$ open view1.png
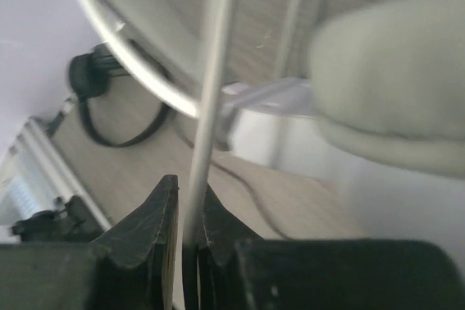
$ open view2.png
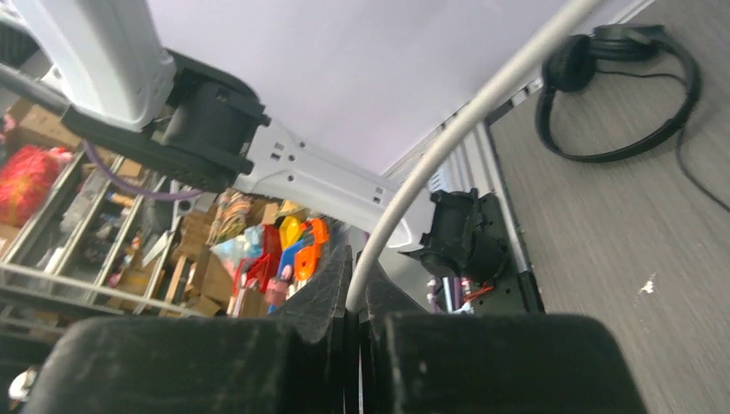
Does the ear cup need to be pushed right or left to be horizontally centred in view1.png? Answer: Right.
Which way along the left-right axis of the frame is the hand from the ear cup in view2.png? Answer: Left.
